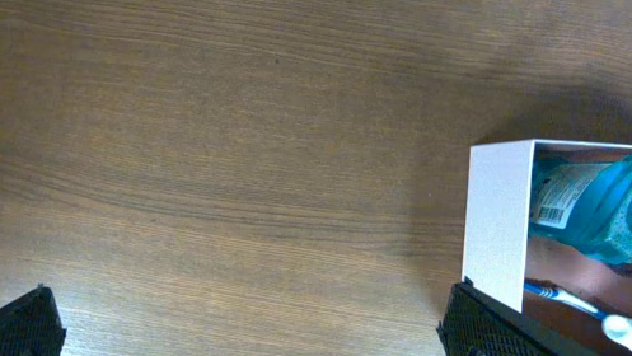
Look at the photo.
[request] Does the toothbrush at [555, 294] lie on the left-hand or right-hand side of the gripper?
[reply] That's right.
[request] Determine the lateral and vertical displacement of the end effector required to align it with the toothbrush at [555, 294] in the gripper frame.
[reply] Move the gripper 27.5 centimetres right and 20.2 centimetres down.
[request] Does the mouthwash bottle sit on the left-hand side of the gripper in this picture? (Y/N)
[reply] N
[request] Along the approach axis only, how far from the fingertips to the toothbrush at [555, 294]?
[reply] 21.4 centimetres ahead.
